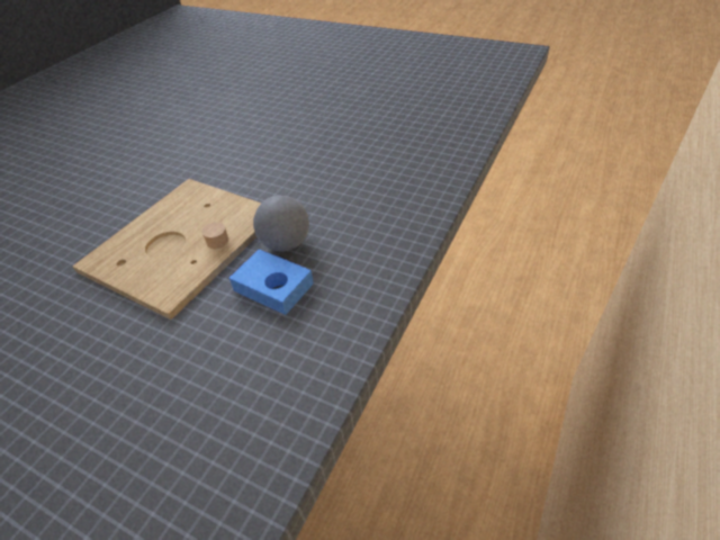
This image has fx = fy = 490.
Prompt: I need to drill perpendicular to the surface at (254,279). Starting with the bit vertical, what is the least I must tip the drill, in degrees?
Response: 0

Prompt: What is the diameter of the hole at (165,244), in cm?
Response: 4.3

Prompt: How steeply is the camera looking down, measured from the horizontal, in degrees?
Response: 45

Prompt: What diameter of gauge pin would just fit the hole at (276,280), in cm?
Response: 2.2

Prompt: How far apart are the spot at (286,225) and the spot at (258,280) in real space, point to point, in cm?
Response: 6.0

